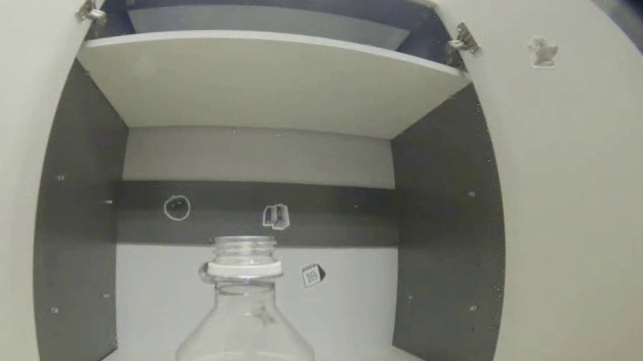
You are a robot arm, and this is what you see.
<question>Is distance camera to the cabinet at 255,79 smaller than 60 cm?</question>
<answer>Yes.</answer>
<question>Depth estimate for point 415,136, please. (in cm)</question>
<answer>56.3 cm.</answer>
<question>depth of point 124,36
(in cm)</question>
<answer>29.9 cm.</answer>
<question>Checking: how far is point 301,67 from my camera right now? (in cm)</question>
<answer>40.1 cm.</answer>
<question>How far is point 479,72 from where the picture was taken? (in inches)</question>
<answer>15.1 in.</answer>
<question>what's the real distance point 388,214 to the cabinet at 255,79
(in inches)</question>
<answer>14.3 in.</answer>
